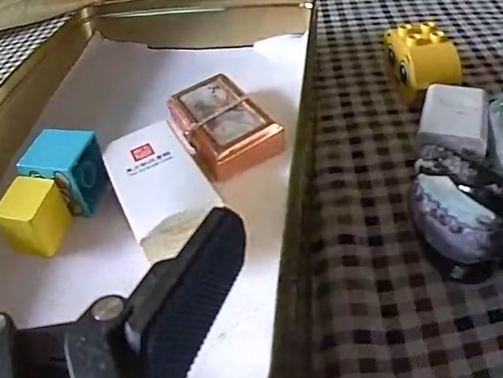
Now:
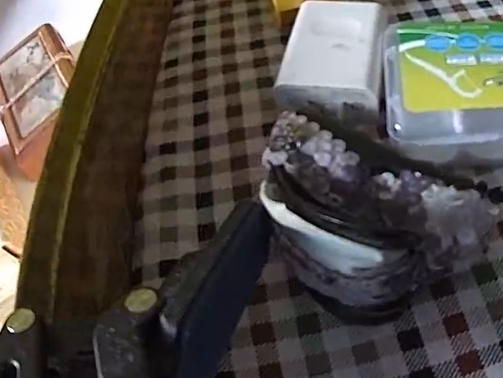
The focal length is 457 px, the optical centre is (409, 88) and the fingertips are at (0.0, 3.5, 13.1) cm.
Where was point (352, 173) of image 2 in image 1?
[472, 180]
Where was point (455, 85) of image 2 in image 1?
out of view
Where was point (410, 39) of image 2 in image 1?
out of view
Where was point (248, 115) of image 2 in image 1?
[394, 154]
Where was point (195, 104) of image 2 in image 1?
[352, 145]
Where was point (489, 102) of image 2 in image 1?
out of view
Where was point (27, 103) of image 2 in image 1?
[219, 124]
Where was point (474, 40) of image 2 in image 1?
out of view
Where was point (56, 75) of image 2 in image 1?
[245, 109]
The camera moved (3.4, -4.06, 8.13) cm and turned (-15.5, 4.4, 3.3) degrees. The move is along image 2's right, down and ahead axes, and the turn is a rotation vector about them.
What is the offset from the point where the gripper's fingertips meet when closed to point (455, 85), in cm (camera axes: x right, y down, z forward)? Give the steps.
Match in image 1: out of view, so can't triangulate
Depth ~ 14.8 cm
Right of the camera = (x - centre x) * depth / focal length = (455 - 409) * 14.8 / 457 = 1.5 cm
Down from the camera = (y - centre y) * depth / focal length = (85 - 88) * 14.8 / 457 = -0.1 cm
From the fingertips = (right, down, depth) - fingertips = (1.5, -0.1, 14.8) - (0.0, 3.5, 13.1) = (1.5, -3.6, 1.7) cm
Between the fingers? no
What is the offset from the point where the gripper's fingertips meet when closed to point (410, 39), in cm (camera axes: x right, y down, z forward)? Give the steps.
Match in image 1: out of view, so can't triangulate
Depth ~ 16.2 cm
Right of the camera = (x - centre x) * depth / focal length = (410 - 409) * 16.2 / 457 = 0.0 cm
Down from the camera = (y - centre y) * depth / focal length = (39 - 88) * 16.2 / 457 = -1.7 cm
From the fingertips = (right, down, depth) - fingertips = (0.0, -1.7, 16.2) - (0.0, 3.5, 13.1) = (0.0, -5.2, 3.1) cm
Between the fingers? no
